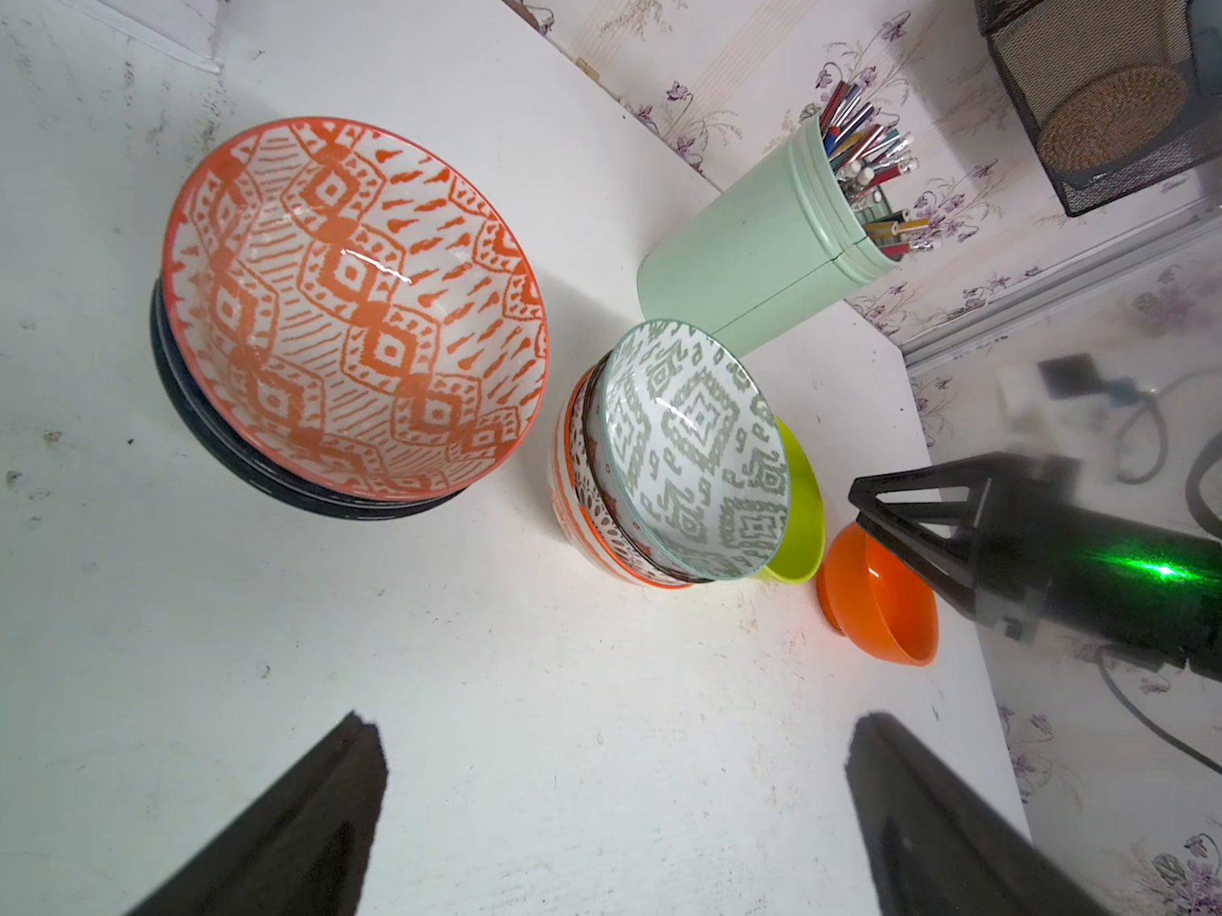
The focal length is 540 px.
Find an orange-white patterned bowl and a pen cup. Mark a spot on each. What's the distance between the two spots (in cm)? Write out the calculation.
Orange-white patterned bowl: pixel (354, 305), depth ≈ 21.0 cm
Pen cup: pixel (778, 251), depth ≈ 33.5 cm
Difference across the image ≈ 20.9 cm
Depth difference = 33.5 − 21.0 = 12.5 cm
Distance = √(difference across the image² + depth difference²) = √(20.9² + 12.5²) = 24.4 cm
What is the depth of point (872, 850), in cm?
8.9
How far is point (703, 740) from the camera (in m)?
0.313
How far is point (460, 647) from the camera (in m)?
0.239
